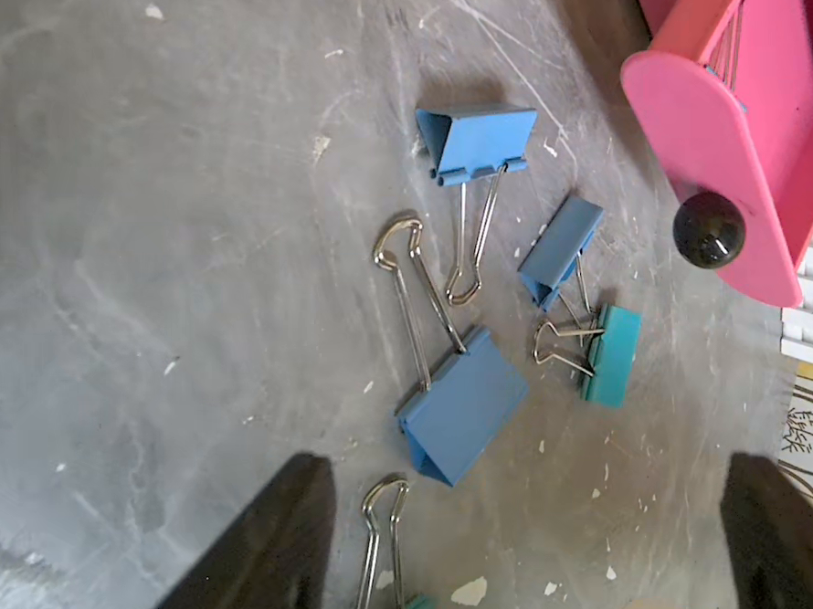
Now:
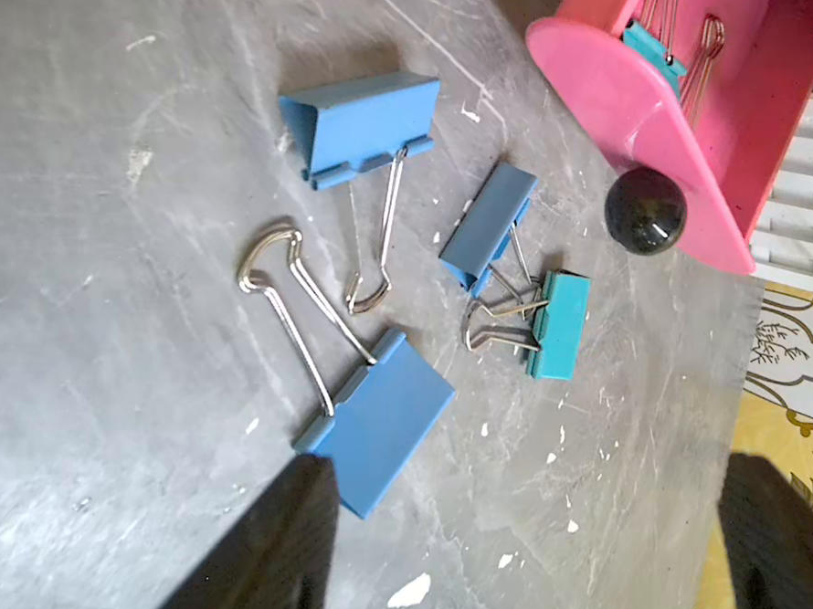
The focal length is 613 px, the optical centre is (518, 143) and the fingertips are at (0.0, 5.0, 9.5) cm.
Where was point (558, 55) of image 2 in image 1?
[647, 83]
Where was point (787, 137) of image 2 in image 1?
out of view
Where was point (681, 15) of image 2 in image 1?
[740, 71]
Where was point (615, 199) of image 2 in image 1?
[682, 219]
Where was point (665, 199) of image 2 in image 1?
[727, 219]
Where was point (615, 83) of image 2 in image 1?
[693, 106]
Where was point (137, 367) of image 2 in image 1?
[298, 312]
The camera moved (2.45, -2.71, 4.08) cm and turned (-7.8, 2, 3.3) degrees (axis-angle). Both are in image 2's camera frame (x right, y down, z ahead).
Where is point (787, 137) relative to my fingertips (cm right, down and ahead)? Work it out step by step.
Same point in image 1: out of view, so can't triangulate
Depth by eye ≈ 30.7 cm
Right of the camera = (x - centre x) · depth / focal length = (787 - 518) · 30.7 / 613 = 13.5 cm
Down from the camera = (y - centre y) · depth / focal length = (137 - 143) · 30.7 / 613 = -0.3 cm
From the fingertips = (right, down, depth) - fingertips = (13.5, -0.3, 30.7) - (0.0, 5.0, 9.5) = (13.5, -5.3, 21.2) cm
Between the fingers? no
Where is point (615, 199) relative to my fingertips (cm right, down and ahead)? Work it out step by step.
Same point in image 1: (682, 219)
Lens distortion: small
Without the rotation = (682, 219) rotated by (7.8, -2, -3.3) degrees = (660, 126)
Disparity in y = 126 - 199 = -73 px
Pixels from centre = 126 - 143 = -17 px
Depth = (focal length · move down - pixels from centre · move ahead) / disparity = (613 · (-2.71) - (-17) · 4.08) / (-73) = (-1661.23 - (-69.36)) / (-73) = -1591.87 / (-73) = 21.8 cm
Right of the camera = (x - centre x) · depth / focal length = (615 - 518) · 21.8 / 613 = 3.4 cm
Down from the camera = (y - centre y) · depth / focal length = (199 - 143) · 21.8 / 613 = 2.0 cm
From the fingertips = (right, down, depth) - fingertips = (3.4, 2.0, 21.8) - (0.0, 5.0, 9.5) = (3.4, -3.0, 12.3) cm
Between the fingers? no
